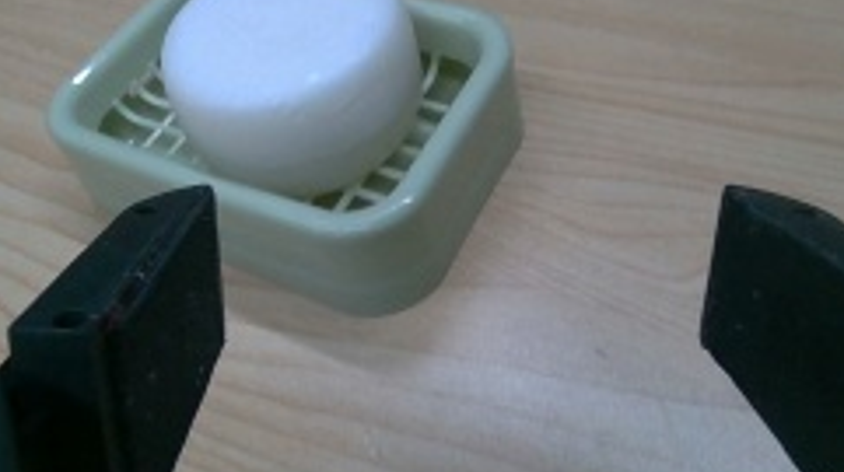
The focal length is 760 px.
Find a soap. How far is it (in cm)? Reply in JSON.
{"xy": [292, 68], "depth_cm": 18.0}
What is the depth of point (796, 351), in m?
0.084
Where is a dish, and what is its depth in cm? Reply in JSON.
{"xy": [457, 166], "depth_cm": 18.5}
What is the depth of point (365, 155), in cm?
18.7
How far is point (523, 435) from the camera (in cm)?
17.0
